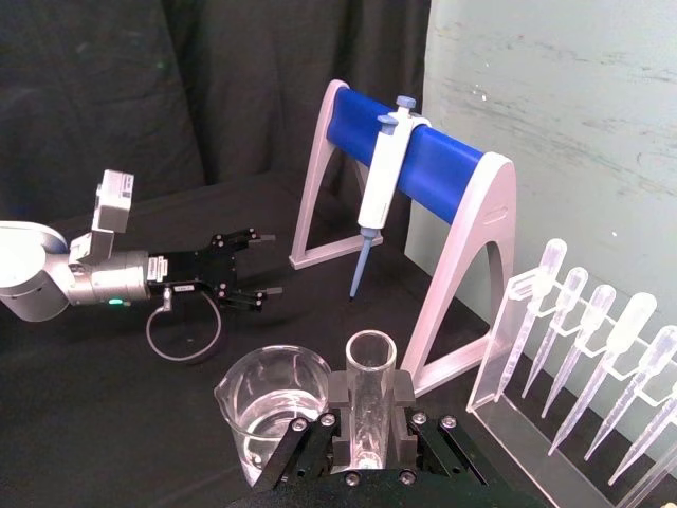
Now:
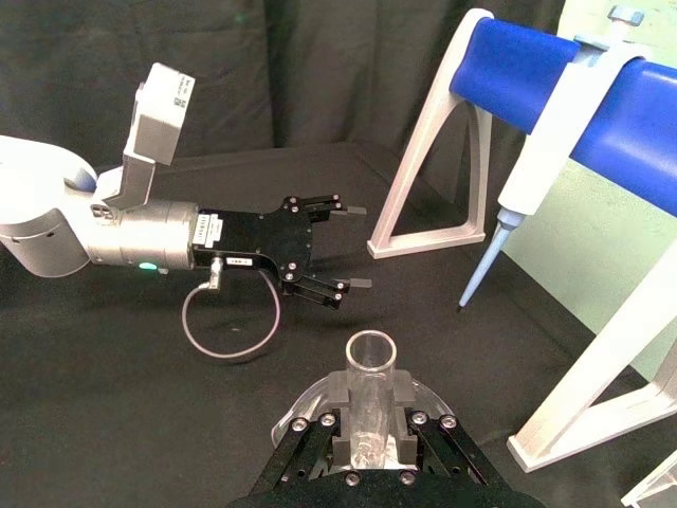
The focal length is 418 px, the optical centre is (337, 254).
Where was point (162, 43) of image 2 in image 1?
[98, 114]
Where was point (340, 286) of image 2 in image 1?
[259, 295]
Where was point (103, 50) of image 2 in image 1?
[45, 125]
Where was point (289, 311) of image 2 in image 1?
[230, 319]
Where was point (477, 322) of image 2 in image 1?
[375, 307]
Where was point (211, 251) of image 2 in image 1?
[161, 284]
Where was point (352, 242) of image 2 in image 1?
[278, 259]
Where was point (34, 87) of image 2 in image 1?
out of view
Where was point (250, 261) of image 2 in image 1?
[192, 287]
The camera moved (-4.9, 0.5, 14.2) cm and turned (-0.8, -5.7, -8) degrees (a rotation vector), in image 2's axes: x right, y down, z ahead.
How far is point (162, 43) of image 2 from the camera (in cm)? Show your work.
Same point in image 1: (98, 114)
Lens distortion: small
With the camera's turn undone = (98, 114) rotated by (0.8, 5.7, 8) degrees = (170, 86)
Shift in y = 86 - 43 = 43 px
Pixels from centre = 86 - 254 = -168 px
Depth = (focal length · move down - pixels from centre · move ahead) / shift = (418 · 0.5 - (-168) · 14.2) / 43 = (209 - (-2385.6)) / 43 = 2594.6 / 43 = 60.3 cm
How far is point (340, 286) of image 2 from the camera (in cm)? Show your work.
Same point in image 1: (259, 295)
Lens distortion: small
With the camera's turn undone = (259, 295) rotated by (0.8, 5.7, 8) degrees = (297, 280)
Shift in x = 297 - 340 = -43 px
Pixels from centre = 297 - 337 = -40 px
Depth = (focal length · move right - pixels from centre · move ahead) / shift = (418 · (-4.9) - (-40) · 14.2) / (-43) = (-2048.2 - (-568)) / (-43) = -1480.2 / (-43) = 34.4 cm
